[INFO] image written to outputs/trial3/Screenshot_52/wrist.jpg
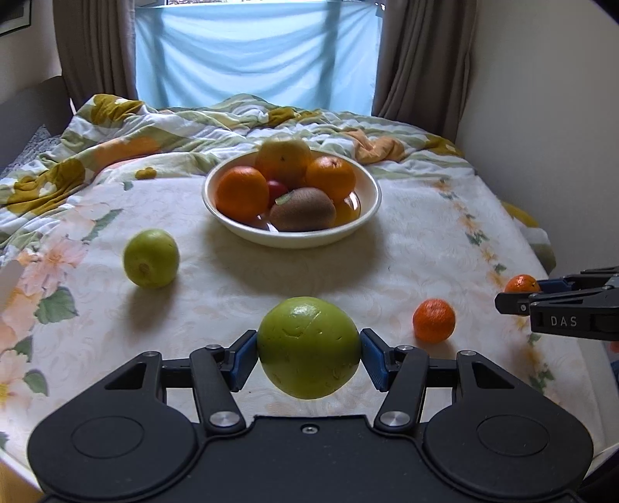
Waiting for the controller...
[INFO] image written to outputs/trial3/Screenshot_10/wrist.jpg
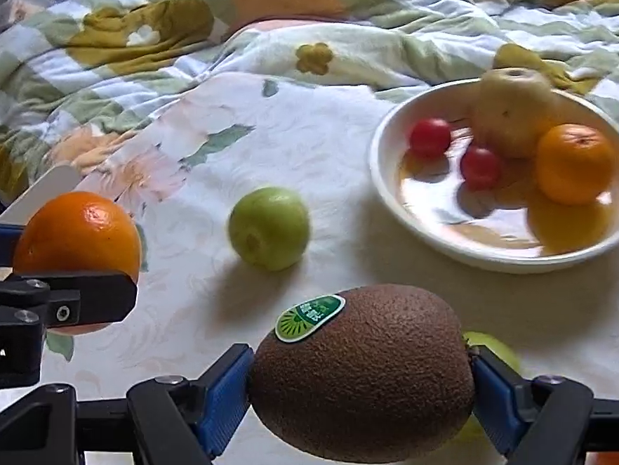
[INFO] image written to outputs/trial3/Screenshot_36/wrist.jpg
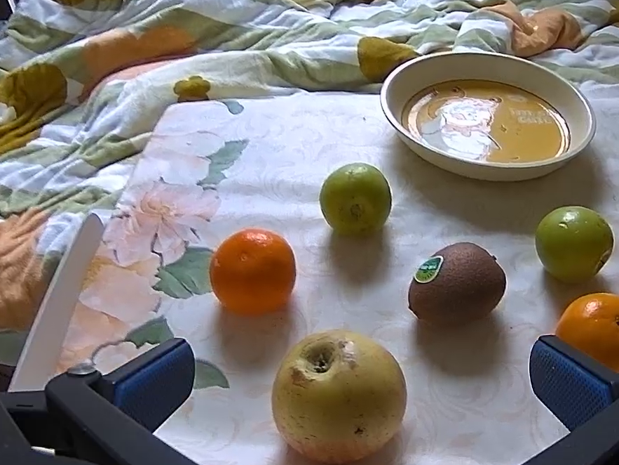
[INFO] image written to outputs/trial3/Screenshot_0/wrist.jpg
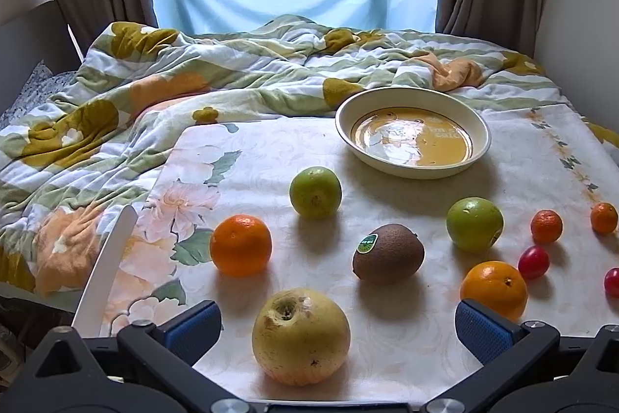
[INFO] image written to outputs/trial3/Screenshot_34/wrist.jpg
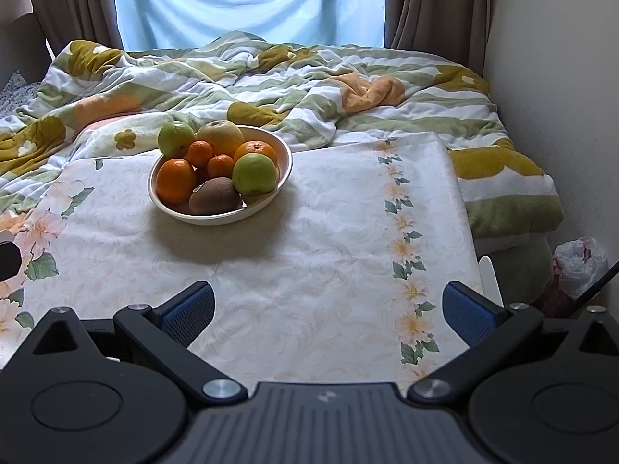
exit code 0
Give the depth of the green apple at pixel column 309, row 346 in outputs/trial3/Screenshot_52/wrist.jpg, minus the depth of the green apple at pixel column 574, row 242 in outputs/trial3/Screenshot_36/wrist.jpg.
-0.199 m
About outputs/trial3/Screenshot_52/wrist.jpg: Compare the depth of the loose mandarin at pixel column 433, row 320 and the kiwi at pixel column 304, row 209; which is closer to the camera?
the loose mandarin
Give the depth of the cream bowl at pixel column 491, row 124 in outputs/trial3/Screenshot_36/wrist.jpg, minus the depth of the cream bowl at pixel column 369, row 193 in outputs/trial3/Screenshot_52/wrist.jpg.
0.158 m
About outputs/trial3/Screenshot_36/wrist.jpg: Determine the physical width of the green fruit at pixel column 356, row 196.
0.050 m
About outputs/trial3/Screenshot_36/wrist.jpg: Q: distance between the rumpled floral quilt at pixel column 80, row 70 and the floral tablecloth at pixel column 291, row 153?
0.700 m
